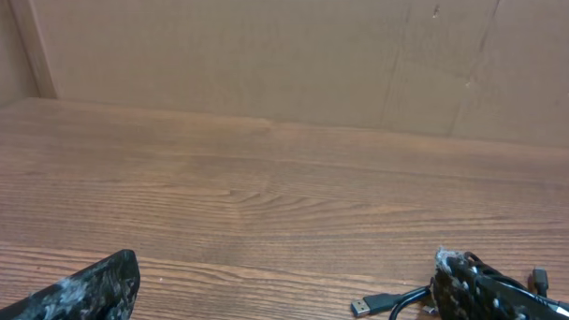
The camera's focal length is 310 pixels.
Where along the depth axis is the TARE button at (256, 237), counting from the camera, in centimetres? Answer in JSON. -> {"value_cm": null}
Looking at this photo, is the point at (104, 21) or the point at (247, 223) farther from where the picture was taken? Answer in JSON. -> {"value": "point at (104, 21)"}
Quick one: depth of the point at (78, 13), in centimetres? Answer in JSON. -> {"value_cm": 55.4}
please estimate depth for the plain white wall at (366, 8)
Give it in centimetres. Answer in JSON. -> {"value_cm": null}
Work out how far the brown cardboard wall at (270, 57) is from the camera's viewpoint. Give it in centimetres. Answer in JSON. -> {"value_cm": 57.0}
